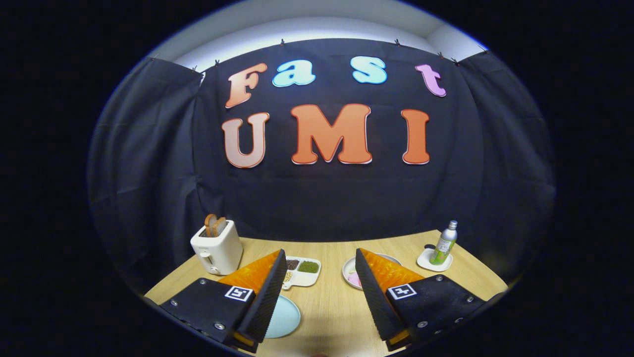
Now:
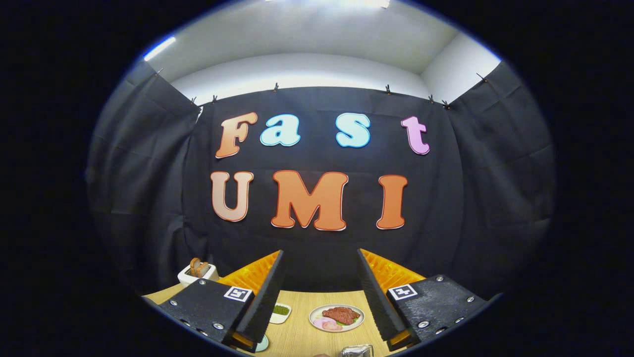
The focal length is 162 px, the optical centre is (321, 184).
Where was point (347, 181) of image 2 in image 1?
[369, 112]
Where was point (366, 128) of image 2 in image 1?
[382, 68]
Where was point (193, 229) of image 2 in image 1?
[208, 188]
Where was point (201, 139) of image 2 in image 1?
[207, 98]
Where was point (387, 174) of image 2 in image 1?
[408, 108]
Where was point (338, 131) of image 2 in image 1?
[353, 70]
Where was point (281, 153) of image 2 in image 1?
[296, 92]
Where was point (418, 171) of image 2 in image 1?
[438, 111]
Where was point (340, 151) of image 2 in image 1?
[358, 87]
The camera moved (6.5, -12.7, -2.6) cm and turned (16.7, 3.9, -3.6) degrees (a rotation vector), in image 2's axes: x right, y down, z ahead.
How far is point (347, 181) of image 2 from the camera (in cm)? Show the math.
In image 1: (369, 112)
Lens distortion: too large to triangulate
Depth ≈ 77.0 cm
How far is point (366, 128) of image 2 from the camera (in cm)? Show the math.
In image 1: (382, 68)
Lens distortion: too large to triangulate
Depth ≈ 80.5 cm
